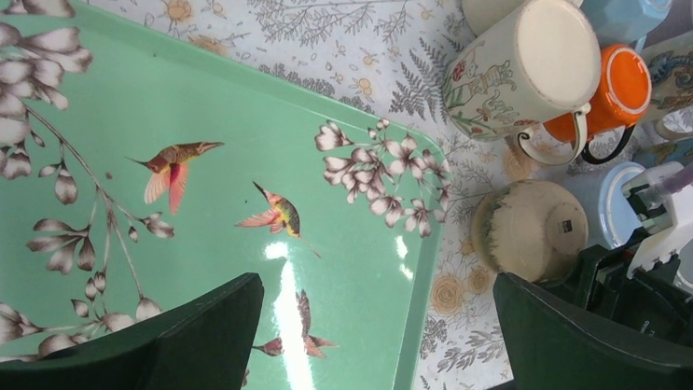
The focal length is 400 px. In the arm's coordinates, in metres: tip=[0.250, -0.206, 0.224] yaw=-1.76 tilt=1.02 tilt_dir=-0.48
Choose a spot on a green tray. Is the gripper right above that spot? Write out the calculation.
Green tray: at (97, 260)
Where the gripper would land: (279, 265)
Gap right in the image ≈ -0.129 m
Gap up in the image ≈ 0.004 m
Image right, in the arm's axes = (cos(yaw), sin(yaw)) = (cos(-1.76), sin(-1.76)) = (-0.188, -0.982)
Image up, in the arm's axes = (-sin(yaw), cos(yaw)) = (0.982, -0.188)
Move = gap right × image right + gap up × image up = -0.129 × (-0.188, -0.982) + 0.004 × (0.982, -0.188) = (0.028, 0.126) m
Goal = tip + move = (0.250, -0.206) + (0.028, 0.126) = (0.278, -0.080) m
Distance to move = √(0.028² + 0.126²) = 0.129 m
Lined up (within 0.02 m)? 0.129 ≥ 0.02, so no
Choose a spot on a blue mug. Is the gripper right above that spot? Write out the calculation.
Blue mug: at (624, 18)
Where the gripper would land: (279, 265)
Gap right in the image ≈ 0.320 m
Gap up in the image ≈ 0.249 m
Image right, in the arm's axes = (cos(yaw), sin(yaw)) = (cos(-1.76), sin(-1.76)) = (-0.188, -0.982)
Image up, in the arm's axes = (-sin(yaw), cos(yaw)) = (0.982, -0.188)
Move = gap right × image right + gap up × image up = 0.320 × (-0.188, -0.982) + 0.249 × (0.982, -0.188) = (0.184, -0.361) m
Goal = tip + move = (0.250, -0.206) + (0.184, -0.361) = (0.434, -0.567) m
Distance to move = √(0.184² + (-0.361)²) = 0.405 m
Lined up (within 0.02 m)? 0.405 ≥ 0.02, so no
